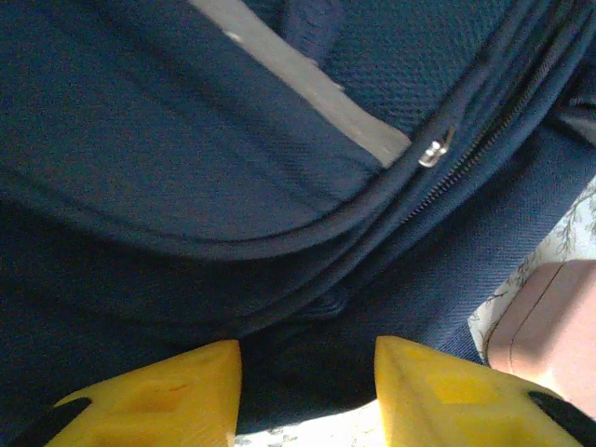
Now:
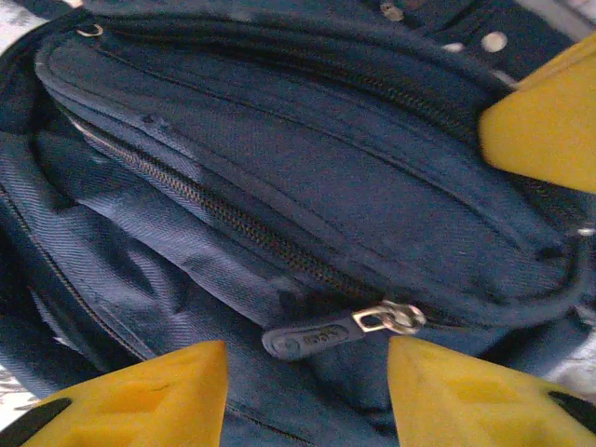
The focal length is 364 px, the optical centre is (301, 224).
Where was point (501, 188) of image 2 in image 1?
moved
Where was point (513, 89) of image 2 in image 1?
moved
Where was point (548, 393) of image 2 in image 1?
on the gripper
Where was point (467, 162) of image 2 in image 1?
moved
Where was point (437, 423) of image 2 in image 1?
on the gripper
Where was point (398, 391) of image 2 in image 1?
on the gripper
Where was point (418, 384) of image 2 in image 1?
on the gripper
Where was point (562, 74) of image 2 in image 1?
moved
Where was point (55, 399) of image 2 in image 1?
on the gripper
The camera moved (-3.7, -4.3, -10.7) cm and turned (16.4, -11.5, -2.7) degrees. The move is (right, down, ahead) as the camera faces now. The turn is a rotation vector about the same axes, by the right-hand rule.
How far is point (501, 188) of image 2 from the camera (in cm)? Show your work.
In image 1: it moved, so can't triangulate
Depth ≈ 10.0 cm
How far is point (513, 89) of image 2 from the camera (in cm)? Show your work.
In image 1: it moved, so can't triangulate
Depth ≈ 9.5 cm
